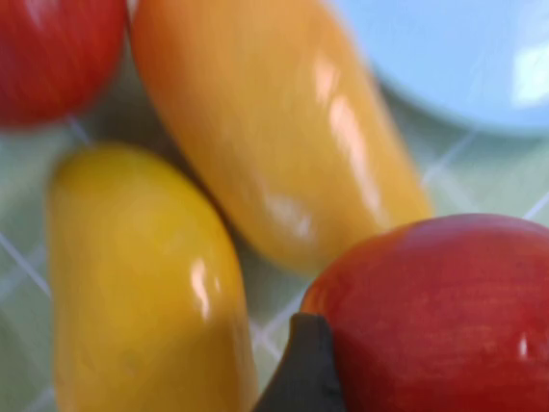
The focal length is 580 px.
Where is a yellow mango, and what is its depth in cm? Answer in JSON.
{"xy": [156, 374], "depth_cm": 18.2}
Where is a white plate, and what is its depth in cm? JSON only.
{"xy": [492, 64], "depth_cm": 24.3}
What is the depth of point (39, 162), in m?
0.226
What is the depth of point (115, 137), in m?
0.229
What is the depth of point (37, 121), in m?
0.183
